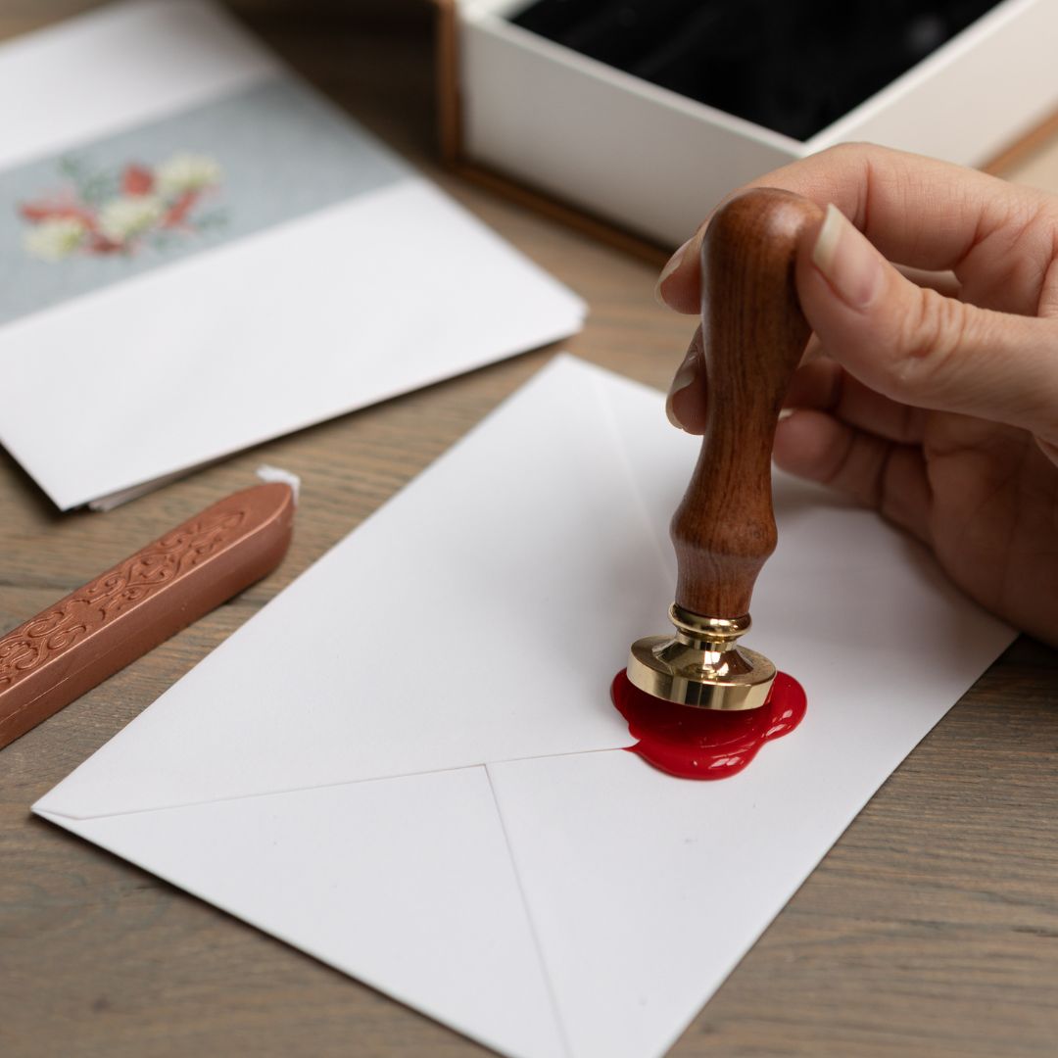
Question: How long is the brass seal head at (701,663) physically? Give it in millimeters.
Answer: 25

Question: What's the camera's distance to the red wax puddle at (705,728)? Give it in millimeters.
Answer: 336

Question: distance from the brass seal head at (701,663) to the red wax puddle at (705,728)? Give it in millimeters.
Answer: 13

